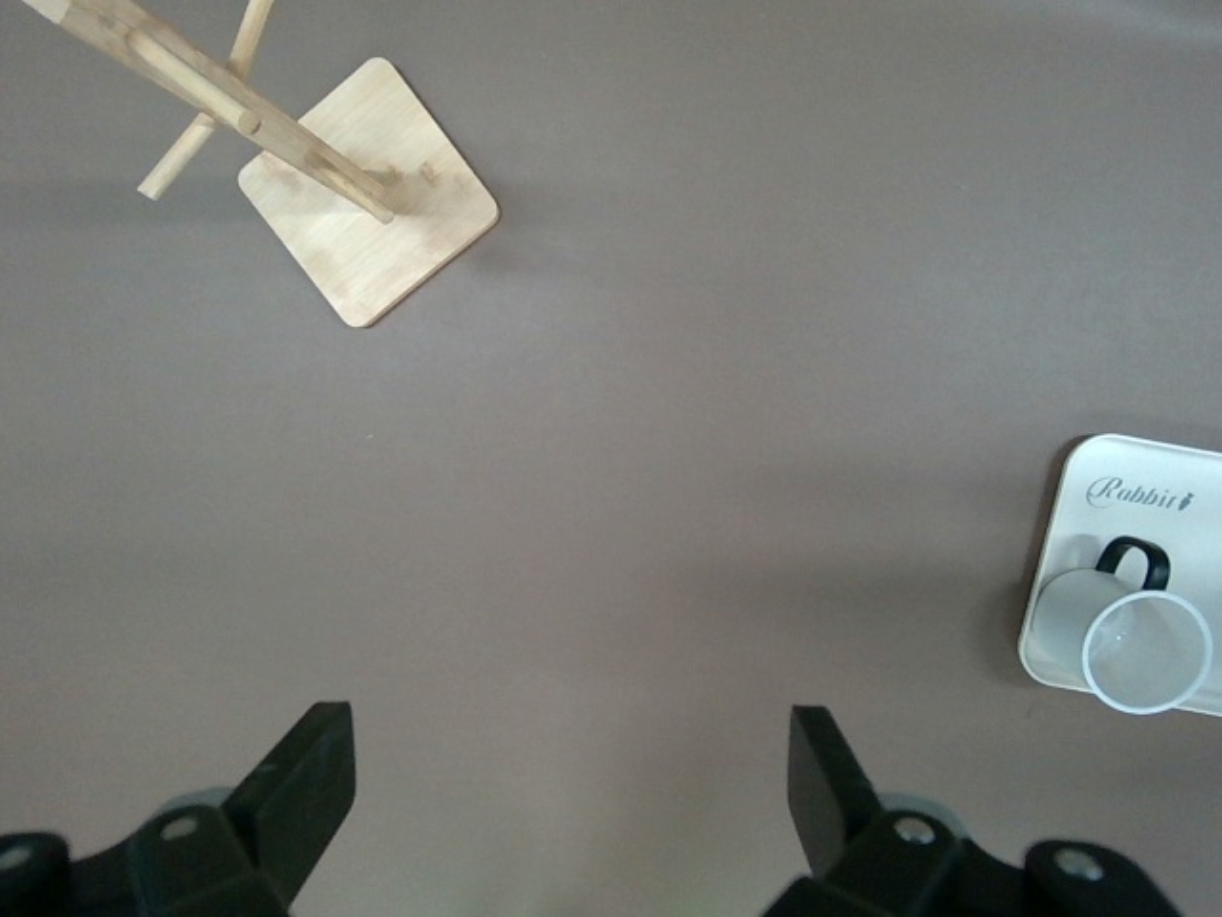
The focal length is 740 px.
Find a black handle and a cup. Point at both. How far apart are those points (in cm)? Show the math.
Black handle: at (1156, 558), depth ≈ 56.1 cm
Cup: at (1131, 644), depth ≈ 61.2 cm
Difference in the image plane ≈ 8.0 cm
Depth difference = 61.2 - 56.1 = 5.1 cm
Total distance = √(difference in the image plane² + depth difference²) = √(8.0² + 5.1²) = 9.5 cm
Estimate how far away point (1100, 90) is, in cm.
58.4
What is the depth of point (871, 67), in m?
0.588
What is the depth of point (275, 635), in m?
0.660
